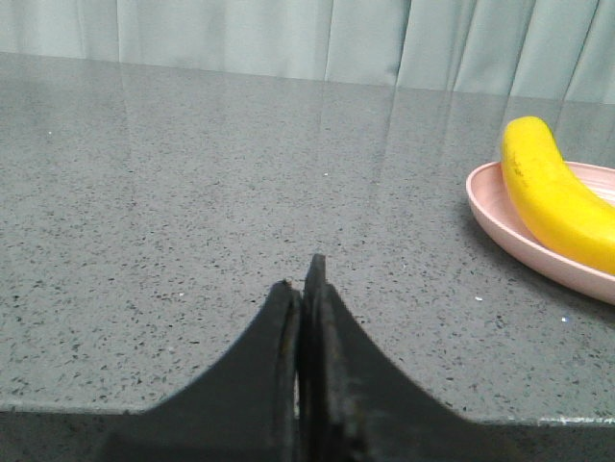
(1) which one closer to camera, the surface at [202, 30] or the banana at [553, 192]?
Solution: The banana at [553, 192].
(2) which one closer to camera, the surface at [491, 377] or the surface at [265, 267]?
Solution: The surface at [491, 377].
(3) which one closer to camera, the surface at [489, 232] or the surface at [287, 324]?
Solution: The surface at [287, 324].
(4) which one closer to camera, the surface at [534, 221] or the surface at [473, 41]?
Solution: The surface at [534, 221].
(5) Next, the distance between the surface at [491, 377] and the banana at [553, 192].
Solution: Approximately 14.3 centimeters.
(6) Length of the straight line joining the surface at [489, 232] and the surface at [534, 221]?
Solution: Approximately 2.9 centimeters.
